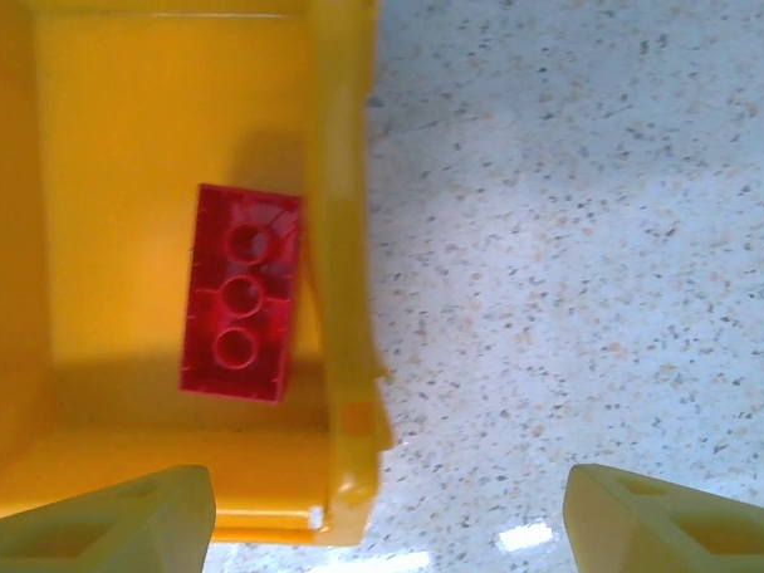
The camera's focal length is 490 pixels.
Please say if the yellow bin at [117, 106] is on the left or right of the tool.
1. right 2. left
2
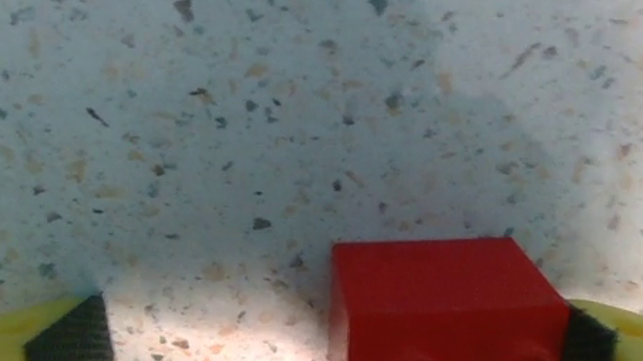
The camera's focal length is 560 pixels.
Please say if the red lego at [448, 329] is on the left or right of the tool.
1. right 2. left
1
